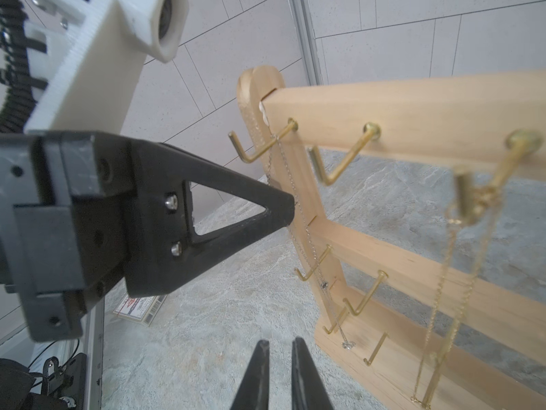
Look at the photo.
Right now, the gold hook seen at (372, 130) is 0.09 meters from the gripper tips.
